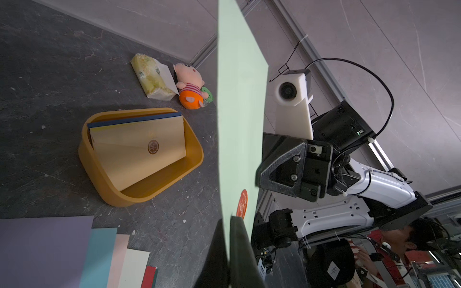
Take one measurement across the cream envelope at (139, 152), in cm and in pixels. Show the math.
Physical size ≈ 10.8 cm
Opposite edges: (136, 122), (143, 178)
Size in the image = sqrt((143 - 136)^2 + (178 - 122)^2) = 56 px
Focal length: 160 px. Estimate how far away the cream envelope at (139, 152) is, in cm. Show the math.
Depth = focal length * physical size / size in the image = 160 * 10.8 / 56 = 30.9 cm
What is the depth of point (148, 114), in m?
0.363
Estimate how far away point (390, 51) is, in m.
0.582
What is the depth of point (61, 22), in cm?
37.4
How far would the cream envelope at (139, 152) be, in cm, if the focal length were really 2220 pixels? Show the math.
Depth = focal length * physical size / size in the image = 2220 * 10.8 / 56 = 428.1 cm
